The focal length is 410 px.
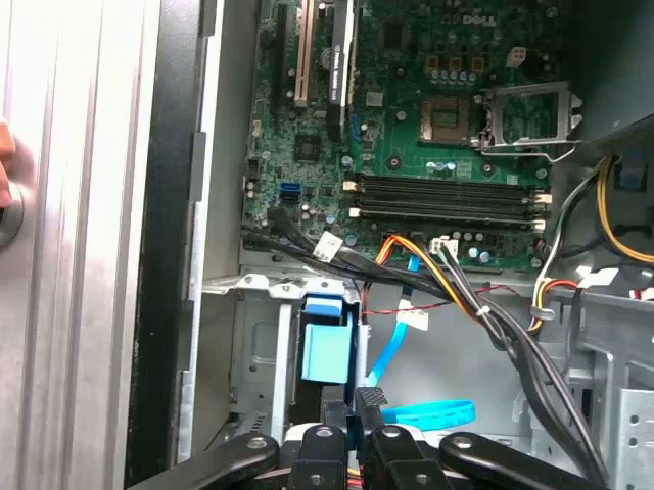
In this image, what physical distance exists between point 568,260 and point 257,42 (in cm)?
31.6

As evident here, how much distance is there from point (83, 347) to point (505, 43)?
1.466ft

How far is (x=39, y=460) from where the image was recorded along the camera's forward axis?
0.362 m

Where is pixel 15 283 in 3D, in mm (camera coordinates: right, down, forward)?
(-281, 31, 365)

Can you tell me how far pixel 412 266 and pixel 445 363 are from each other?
11.0 centimetres

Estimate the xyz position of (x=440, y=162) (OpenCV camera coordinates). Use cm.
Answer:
(9.5, -7.1, 32.9)

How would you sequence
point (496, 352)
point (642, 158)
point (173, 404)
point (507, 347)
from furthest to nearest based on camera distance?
point (496, 352), point (642, 158), point (507, 347), point (173, 404)

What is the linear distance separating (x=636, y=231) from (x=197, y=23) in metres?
0.358

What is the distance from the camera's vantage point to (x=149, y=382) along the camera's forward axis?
0.178 m

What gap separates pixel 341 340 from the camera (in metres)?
0.185

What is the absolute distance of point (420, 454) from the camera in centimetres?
10.0

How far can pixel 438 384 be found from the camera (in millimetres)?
346

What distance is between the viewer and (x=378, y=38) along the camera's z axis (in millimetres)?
335

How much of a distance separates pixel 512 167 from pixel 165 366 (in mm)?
291

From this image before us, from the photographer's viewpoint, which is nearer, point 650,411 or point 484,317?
point 650,411

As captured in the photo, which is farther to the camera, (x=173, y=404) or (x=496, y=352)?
(x=496, y=352)

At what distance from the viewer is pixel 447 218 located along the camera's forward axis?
1.048ft

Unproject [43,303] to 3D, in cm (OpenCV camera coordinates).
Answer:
(-25.5, 4.9, 36.4)

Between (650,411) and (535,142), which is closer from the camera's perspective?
(650,411)

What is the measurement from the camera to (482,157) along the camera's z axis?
32.6 cm

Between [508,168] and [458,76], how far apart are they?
0.283 ft

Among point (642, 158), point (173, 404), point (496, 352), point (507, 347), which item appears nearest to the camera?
point (173, 404)

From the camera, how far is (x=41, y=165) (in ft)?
1.201
